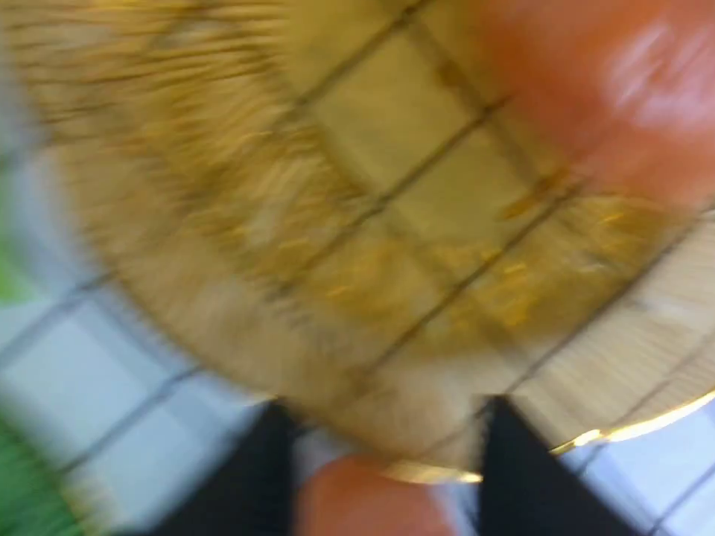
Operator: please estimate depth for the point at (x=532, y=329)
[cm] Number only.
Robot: 23.6
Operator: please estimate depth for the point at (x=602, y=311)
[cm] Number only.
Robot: 23.9
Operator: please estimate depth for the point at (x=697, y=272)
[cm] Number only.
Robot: 24.2
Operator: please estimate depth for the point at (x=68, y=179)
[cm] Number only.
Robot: 20.6
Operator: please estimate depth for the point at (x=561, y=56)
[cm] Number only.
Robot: 22.0
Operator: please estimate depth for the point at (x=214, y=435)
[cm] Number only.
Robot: 22.3
